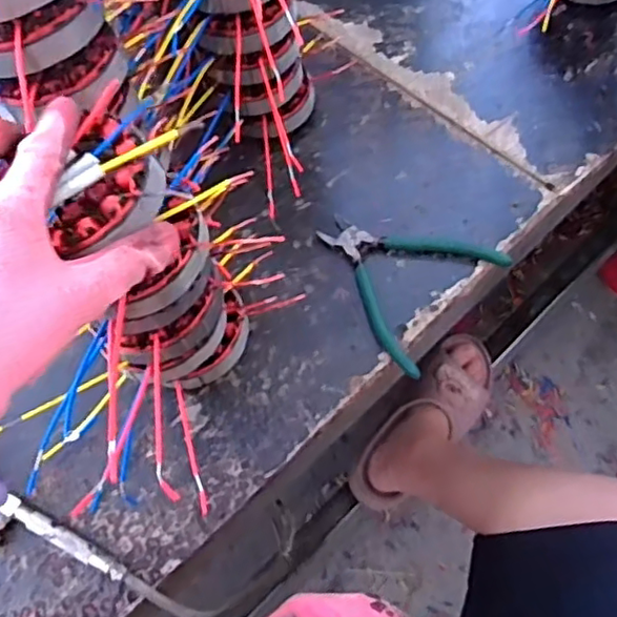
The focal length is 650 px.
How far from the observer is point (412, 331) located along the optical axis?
492mm

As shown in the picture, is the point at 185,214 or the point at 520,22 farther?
the point at 520,22

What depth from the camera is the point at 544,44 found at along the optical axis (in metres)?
0.617

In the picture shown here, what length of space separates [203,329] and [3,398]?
0.166m

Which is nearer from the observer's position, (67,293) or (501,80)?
(67,293)

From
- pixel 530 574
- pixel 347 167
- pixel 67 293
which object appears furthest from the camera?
pixel 347 167

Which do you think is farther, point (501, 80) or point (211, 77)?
point (501, 80)

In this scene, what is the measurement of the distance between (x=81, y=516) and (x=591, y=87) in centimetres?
56.0

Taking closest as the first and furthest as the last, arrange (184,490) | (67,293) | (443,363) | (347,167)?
(67,293)
(184,490)
(347,167)
(443,363)

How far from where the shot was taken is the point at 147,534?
449mm

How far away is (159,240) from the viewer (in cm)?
33.1

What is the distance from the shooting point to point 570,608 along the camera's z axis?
1.564 ft

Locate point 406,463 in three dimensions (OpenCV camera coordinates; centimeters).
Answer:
(11.5, 17.7, 75.1)

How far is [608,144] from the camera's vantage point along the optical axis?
1.794 feet

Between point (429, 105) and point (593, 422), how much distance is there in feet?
2.041

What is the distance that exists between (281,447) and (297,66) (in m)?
0.322

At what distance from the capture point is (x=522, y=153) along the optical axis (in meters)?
0.554

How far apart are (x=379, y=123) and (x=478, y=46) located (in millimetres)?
141

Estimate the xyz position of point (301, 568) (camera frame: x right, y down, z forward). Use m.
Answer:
(-0.006, 0.315, 0.812)

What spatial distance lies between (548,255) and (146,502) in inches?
34.09

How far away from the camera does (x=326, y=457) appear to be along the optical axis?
1014mm

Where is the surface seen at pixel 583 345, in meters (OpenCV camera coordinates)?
(0.450, 0.059, 1.028)

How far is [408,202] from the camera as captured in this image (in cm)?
54.3
